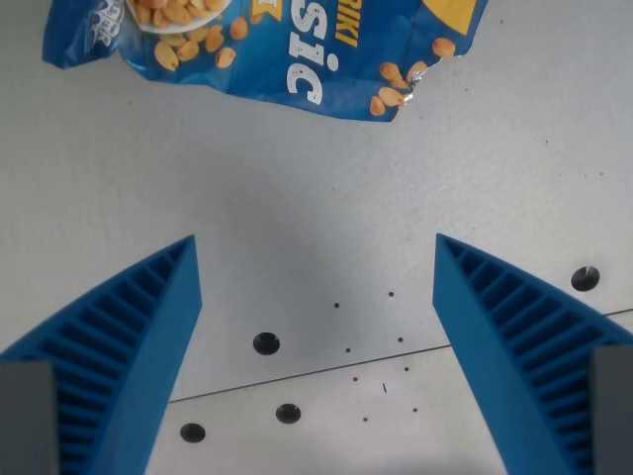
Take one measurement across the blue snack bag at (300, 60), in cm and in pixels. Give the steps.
Real span ≈ 18.9 cm
Opposite edges: (45, 60), (438, 60)
Span in the image = 438 − 45 = 393 px
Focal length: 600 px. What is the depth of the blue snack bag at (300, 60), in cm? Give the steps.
Distance from the camera = focal length × real span / span in the image = 600 × 18.9 / 393 = 28.9 cm
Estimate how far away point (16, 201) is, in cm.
35.4
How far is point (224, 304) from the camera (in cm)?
38.6
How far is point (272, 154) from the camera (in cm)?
34.4
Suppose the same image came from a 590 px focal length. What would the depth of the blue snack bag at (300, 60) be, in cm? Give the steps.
Distance from the camera = focal length × real span / span in the image = 590 × 18.9 / 393 = 28.4 cm
